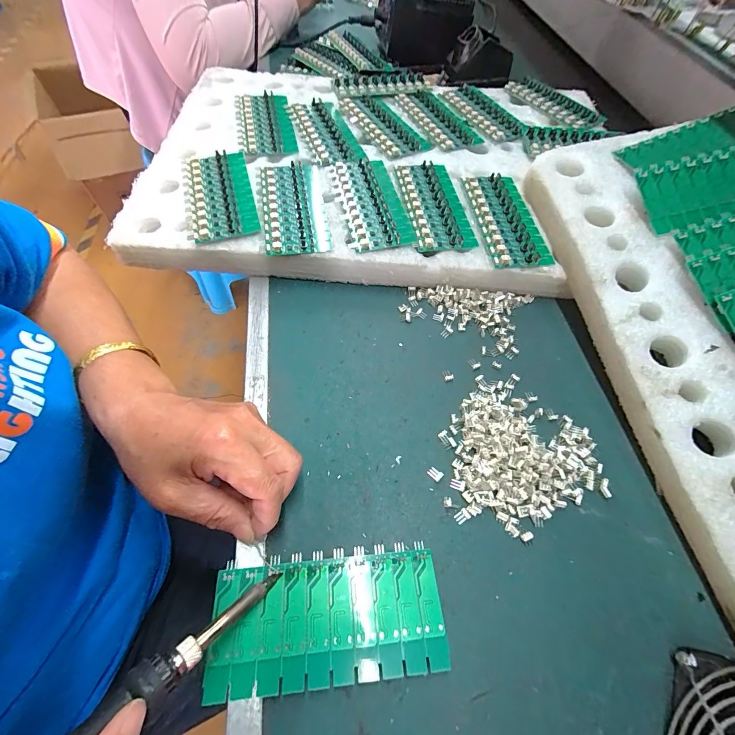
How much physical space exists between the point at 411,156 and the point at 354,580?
0.440 metres

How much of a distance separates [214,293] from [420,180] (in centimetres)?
102.1

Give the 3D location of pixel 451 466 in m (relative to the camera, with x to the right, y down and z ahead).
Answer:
(0.066, 0.077, 0.268)

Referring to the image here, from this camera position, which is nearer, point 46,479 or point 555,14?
point 46,479

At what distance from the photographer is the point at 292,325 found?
1.078ft

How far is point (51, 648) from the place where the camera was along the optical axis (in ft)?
0.725

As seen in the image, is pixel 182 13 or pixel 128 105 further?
pixel 128 105

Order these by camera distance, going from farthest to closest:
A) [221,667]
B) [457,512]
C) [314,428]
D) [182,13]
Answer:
[182,13] > [314,428] > [457,512] > [221,667]

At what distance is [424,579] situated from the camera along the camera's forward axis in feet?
0.735

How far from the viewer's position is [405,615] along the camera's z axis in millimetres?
211

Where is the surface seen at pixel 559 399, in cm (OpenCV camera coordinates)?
(16.8, 2.7, 29.8)

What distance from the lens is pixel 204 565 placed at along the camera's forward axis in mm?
340

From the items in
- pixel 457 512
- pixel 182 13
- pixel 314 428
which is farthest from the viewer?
pixel 182 13

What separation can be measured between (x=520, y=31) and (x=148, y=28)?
2.577 feet

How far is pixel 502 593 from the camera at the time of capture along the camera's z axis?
9.00 inches

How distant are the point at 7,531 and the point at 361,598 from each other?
19.8 centimetres

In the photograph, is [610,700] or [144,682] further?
[610,700]

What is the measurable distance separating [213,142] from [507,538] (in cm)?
50.7

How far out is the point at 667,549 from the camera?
0.809 ft

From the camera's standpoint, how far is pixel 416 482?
0.261m

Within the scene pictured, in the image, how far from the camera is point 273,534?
24.0cm

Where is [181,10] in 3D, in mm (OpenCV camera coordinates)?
(-284, -545, 522)

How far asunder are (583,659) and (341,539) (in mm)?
166
